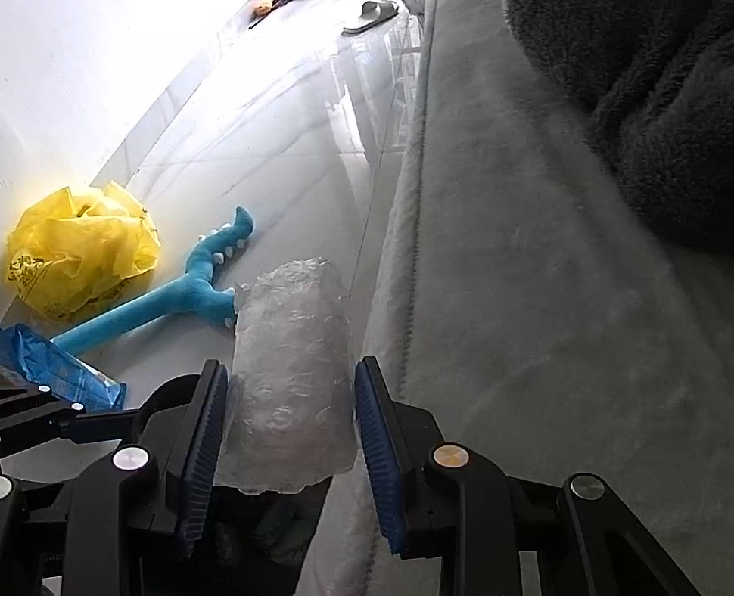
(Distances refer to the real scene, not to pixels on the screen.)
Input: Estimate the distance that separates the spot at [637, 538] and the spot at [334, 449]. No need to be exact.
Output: Just about 8 cm.
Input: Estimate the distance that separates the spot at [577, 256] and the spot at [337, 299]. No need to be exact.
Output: Just about 16 cm.
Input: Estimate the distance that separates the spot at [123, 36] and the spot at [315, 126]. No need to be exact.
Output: Just about 62 cm.
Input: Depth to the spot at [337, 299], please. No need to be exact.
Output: 13 cm from the camera.
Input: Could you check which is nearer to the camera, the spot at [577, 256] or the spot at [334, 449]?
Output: The nearer one is the spot at [334, 449].
